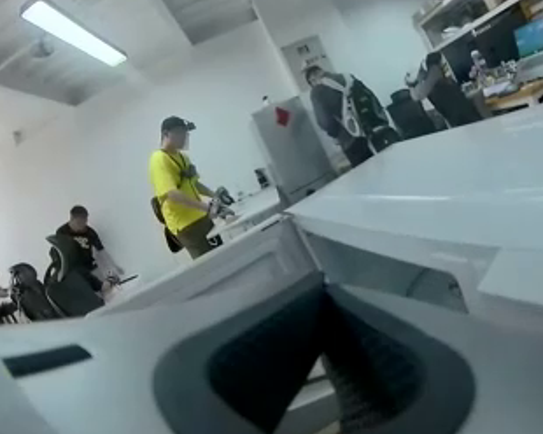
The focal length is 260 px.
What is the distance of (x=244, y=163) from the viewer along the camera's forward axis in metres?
3.009

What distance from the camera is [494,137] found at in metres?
0.221

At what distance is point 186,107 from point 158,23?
3.221 ft

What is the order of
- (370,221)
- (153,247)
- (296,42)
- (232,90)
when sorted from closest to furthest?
1. (370,221)
2. (296,42)
3. (232,90)
4. (153,247)

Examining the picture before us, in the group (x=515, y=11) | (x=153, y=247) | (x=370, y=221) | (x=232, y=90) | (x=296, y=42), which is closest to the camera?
(x=370, y=221)

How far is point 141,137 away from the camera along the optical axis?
296.8 cm

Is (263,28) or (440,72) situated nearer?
(440,72)

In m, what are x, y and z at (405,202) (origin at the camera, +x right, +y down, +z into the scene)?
(0.118, -0.009, 0.219)

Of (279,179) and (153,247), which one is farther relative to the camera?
(153,247)

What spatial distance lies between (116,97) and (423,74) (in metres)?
3.330

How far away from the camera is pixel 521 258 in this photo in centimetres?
9.0

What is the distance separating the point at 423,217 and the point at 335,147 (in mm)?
2459

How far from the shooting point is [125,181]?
10.126ft

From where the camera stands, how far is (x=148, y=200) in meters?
3.123

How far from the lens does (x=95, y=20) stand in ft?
5.957

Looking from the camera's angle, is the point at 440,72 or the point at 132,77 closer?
the point at 440,72

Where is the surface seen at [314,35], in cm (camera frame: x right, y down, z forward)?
(42.9, -201.5, 246.9)

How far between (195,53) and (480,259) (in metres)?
3.405

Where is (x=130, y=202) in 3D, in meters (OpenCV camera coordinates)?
(-1.689, -0.114, 3.134)

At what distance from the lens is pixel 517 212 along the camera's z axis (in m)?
0.112

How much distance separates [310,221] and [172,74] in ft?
10.459

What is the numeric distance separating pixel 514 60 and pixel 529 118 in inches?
95.82

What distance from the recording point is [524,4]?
1.198m
